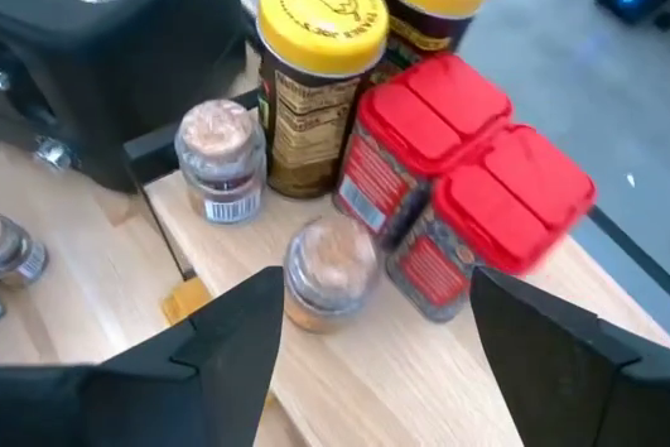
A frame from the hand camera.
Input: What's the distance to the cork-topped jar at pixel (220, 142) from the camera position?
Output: The cork-topped jar at pixel (220, 142) sits about 17.3 cm away.
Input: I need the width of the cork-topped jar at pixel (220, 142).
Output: I'd say 3.7 cm.
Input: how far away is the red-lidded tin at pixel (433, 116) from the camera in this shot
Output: 16.9 cm from the camera.
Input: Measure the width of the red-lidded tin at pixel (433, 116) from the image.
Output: 4.7 cm or so.
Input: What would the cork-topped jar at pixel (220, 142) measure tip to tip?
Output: I'd guess 6.1 cm.
